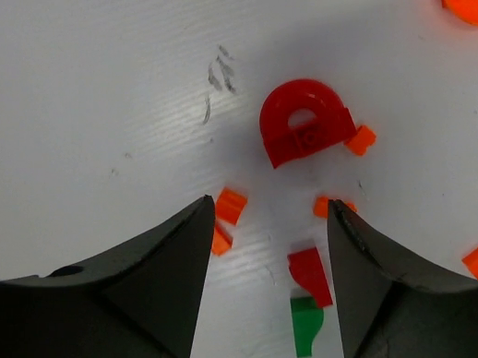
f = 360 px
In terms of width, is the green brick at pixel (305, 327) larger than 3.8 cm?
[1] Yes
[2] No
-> [2]
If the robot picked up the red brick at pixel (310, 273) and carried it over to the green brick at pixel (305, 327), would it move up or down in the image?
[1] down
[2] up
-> [1]
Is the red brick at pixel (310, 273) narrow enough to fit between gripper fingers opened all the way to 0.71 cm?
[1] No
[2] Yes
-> [1]
